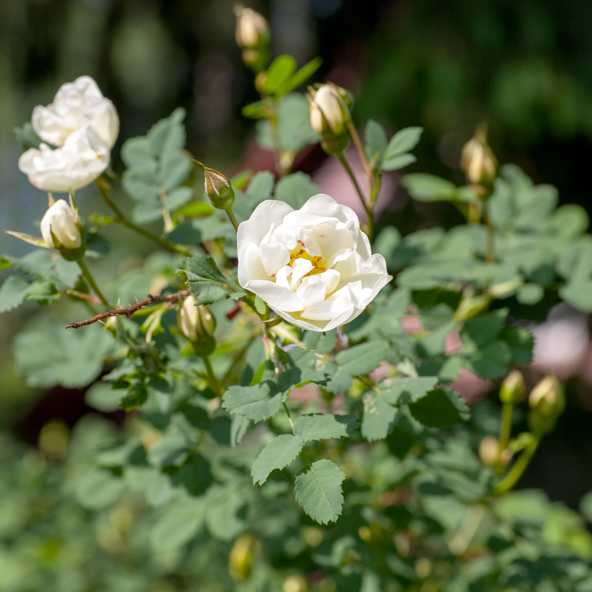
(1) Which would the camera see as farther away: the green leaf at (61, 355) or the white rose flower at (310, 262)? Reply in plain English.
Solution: the green leaf
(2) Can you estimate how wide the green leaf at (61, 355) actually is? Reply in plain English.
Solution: About 0.028 m, judging by the image.
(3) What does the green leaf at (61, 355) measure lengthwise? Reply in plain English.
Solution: 0.045 m, roughly.
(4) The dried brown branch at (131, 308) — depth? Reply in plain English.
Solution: That's 0.257 m.
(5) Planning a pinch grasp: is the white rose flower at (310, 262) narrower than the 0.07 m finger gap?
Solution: yes
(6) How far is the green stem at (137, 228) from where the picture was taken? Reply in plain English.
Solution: I'd say 0.321 m.
